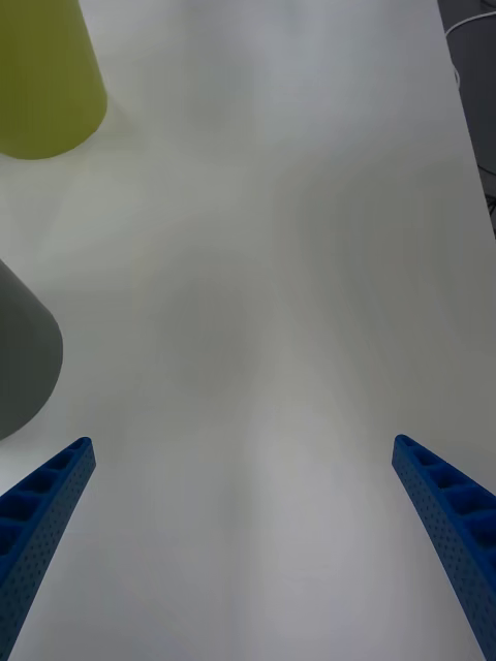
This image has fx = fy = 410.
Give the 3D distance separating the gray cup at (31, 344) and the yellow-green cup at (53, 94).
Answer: 0.280 m
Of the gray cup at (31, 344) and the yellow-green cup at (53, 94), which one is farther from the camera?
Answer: the yellow-green cup
